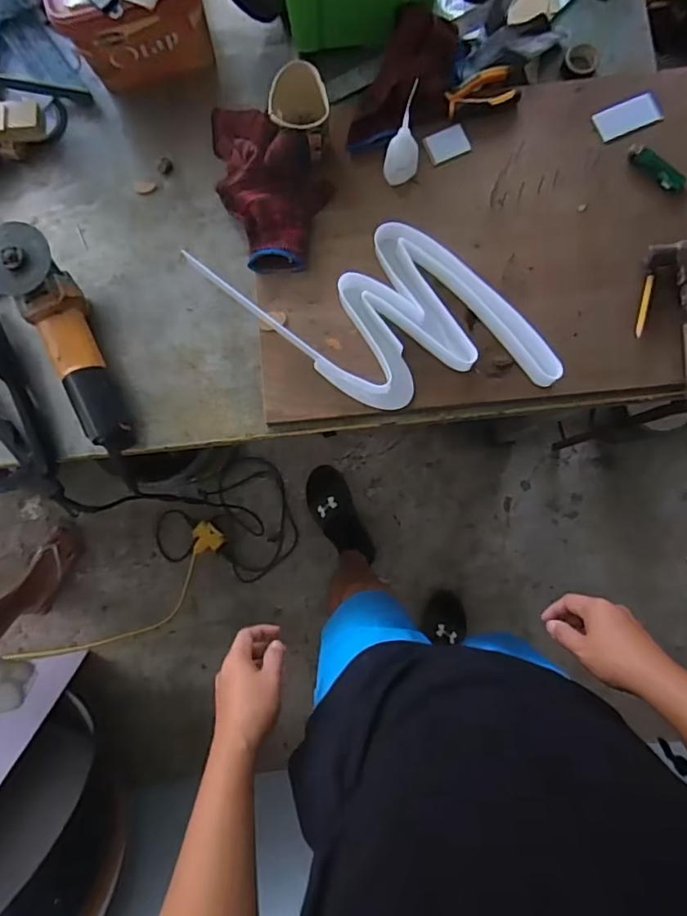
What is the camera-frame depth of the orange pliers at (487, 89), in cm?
69.7
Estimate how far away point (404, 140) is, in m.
0.63
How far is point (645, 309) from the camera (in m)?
0.67
